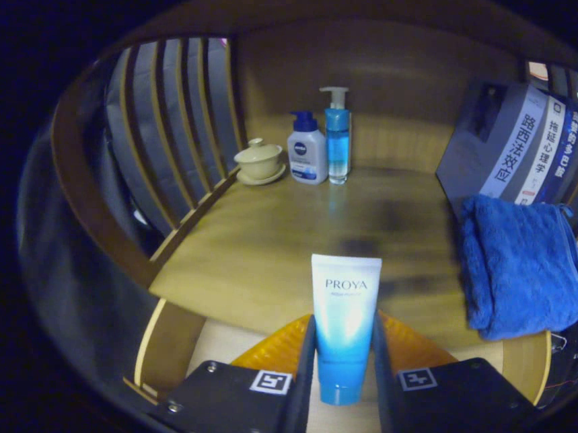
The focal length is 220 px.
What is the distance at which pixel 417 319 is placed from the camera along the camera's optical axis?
6.20 inches

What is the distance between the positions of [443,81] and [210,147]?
423 mm

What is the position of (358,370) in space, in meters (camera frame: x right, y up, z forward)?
(0.036, -0.109, 0.100)

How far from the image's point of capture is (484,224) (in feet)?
0.51

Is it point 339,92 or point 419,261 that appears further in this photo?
point 339,92

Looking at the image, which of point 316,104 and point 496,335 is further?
point 316,104

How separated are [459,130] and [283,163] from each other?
34.3 centimetres

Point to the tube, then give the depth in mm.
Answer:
(345, 319), 112 mm

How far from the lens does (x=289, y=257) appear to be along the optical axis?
253mm

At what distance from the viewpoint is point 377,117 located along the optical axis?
1.105 feet

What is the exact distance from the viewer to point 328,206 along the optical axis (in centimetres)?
32.4

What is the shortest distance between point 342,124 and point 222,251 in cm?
26.7

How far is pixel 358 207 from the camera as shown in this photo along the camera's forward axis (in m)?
0.31

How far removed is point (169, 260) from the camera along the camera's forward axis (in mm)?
277

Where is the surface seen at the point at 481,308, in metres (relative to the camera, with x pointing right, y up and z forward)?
(0.157, -0.090, 0.116)

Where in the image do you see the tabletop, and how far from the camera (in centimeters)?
(259, 238), 28.8 centimeters

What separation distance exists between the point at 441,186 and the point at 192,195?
431mm

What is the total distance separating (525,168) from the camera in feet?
0.47

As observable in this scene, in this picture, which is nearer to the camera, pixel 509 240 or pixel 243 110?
pixel 509 240
